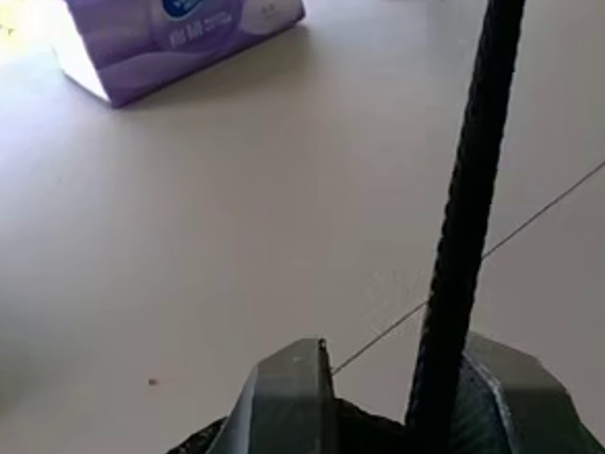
The real-world distance between pixel 203,306 and pixel 308,366 is approximately 186 millimeters.
The scene depth at pixel 409,69 is 371 millimeters.
The scene depth at pixel 77,339 is 268 millimeters.
Relative to the camera, pixel 203,306 sits at a depth of 266 millimeters.
Straight-line distance, pixel 508,395 to pixel 542,267: 172 millimeters.
Pixel 542,267 sits 239 millimeters from the camera.
Straight-line distance, pixel 409,69 to pixel 77,339: 193 millimeters.
